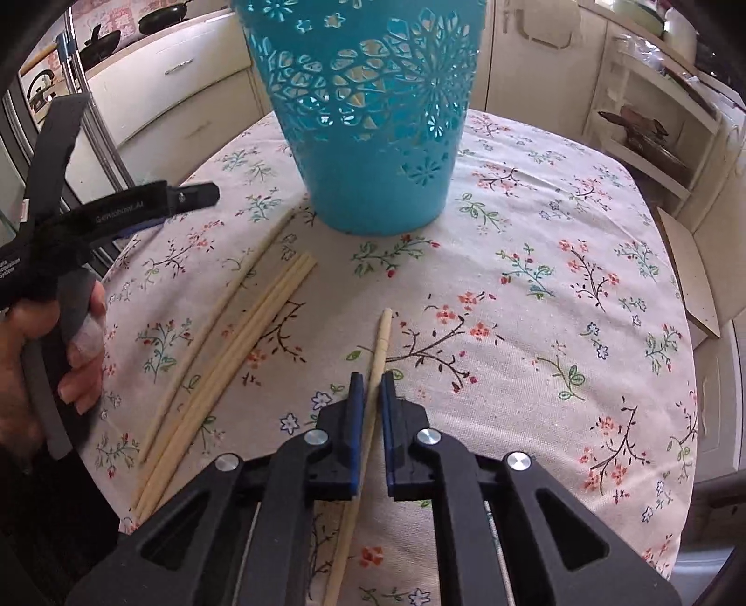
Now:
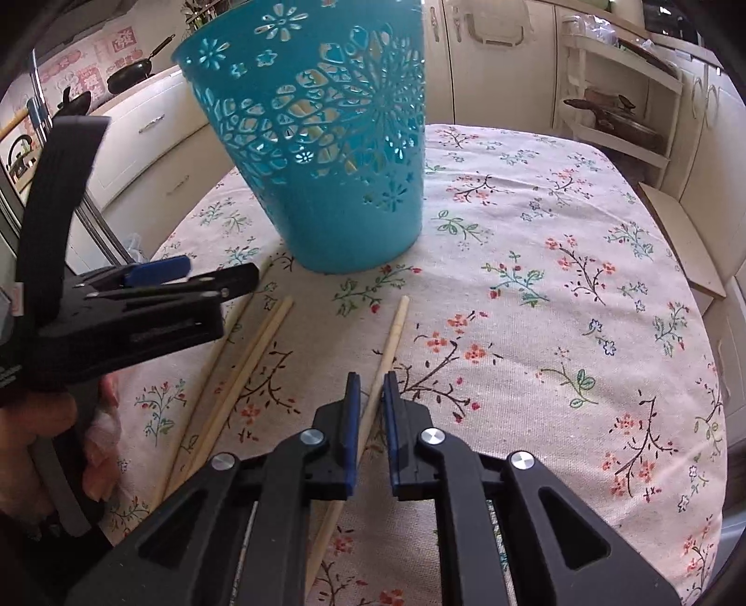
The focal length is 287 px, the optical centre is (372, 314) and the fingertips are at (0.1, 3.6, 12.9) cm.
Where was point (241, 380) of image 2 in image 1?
[251, 326]
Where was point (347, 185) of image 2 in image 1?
[385, 153]
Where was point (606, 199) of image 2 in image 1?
[623, 215]
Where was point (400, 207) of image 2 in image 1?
[430, 182]
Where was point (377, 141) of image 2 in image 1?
[422, 118]
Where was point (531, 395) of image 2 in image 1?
[524, 380]
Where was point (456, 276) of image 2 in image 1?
[471, 256]
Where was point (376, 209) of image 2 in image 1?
[408, 180]
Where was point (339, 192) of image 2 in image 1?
[376, 159]
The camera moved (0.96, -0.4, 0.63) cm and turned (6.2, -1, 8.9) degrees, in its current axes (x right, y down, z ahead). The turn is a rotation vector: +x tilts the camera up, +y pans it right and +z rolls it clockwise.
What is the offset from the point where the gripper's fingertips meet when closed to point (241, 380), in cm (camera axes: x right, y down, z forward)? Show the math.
Same point in image 1: (251, 326)
Lens distortion: too large to triangulate
Depth by eye ~ 14.4 cm
Right of the camera ~ -7.3 cm
Down from the camera ~ 3.7 cm
Offset = (right, down, depth) - fingertips = (-7.3, 3.7, 14.4) - (0.1, 3.6, 12.9) = (-7.4, 0.1, 1.5) cm
Is that point where the fingertips would close? no
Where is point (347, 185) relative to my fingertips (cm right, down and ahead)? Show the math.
Same point in image 1: (385, 153)
Lens distortion: large, but it has little effect on this depth
With the camera's turn undone = (385, 153) rotated by (-6.2, 1, -8.9) degrees = (368, 191)
Disparity in x = 368 - 347 = 21 px
Pixels from centre = 368 - 372 = -4 px
Depth = (focal length * move right - pixels from centre * move ahead) / disparity = (287 * 0.96 - (-4) * 0.63) / 21 = (275.52 - (-2.52)) / 21 = 278.04 / 21 = 13.2 cm
Right of the camera ~ -1.3 cm
Down from the camera ~ -6.4 cm
Offset = (right, down, depth) - fingertips = (-1.3, -6.4, 13.2) - (0.1, 3.6, 12.9) = (-1.4, -10.0, 0.3) cm
Is that point where the fingertips would close? no
